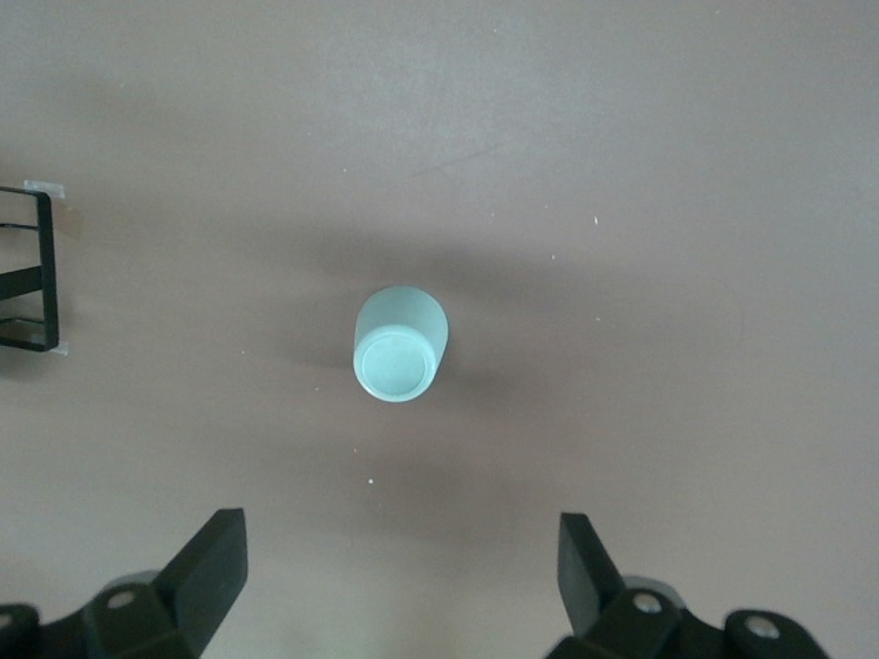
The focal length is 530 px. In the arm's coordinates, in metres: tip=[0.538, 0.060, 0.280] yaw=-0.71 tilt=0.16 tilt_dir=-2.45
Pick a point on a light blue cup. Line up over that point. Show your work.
Light blue cup: at (401, 335)
Going straight down, the gripper lands at: (432, 334)
Offset right in the image ~ -0.020 m
Offset up in the image ~ 0.004 m
Image right, in the arm's axes = (cos(yaw), sin(yaw)) = (cos(-0.71), sin(-0.71)) = (0.758, -0.652)
Image up, in the arm's axes = (-sin(yaw), cos(yaw)) = (0.652, 0.758)
Move = offset right * image right + offset up * image up = -0.020 * (0.758, -0.652) + 0.004 * (0.652, 0.758) = (-0.013, 0.016) m
Target = tip + move = (0.538, 0.060) + (-0.013, 0.016) = (0.525, 0.076) m
Length of the move = sqrt((-0.013)**2 + 0.016**2) = 0.021 m
Already lined up (within 0.02 m)? 0.021 >= 0.02, so no
